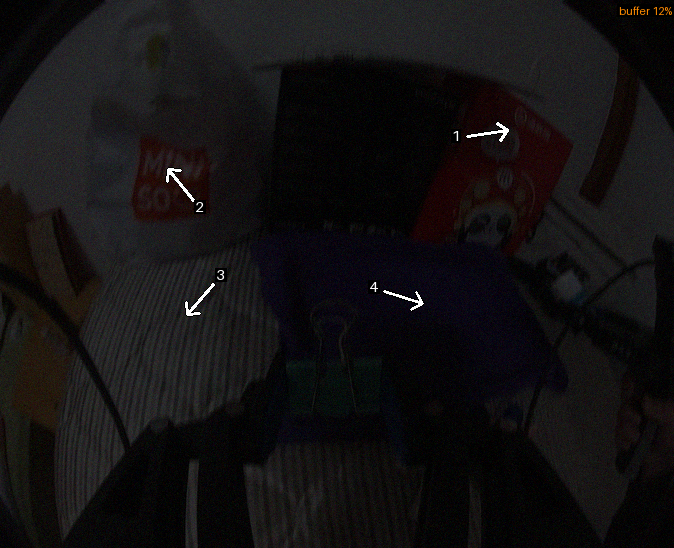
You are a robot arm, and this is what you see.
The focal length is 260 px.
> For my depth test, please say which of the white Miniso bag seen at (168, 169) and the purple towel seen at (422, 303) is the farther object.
The purple towel
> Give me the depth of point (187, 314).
Roughly 0.239 m
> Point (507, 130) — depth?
Roughly 0.227 m
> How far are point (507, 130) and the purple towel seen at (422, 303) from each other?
Roughly 0.263 m
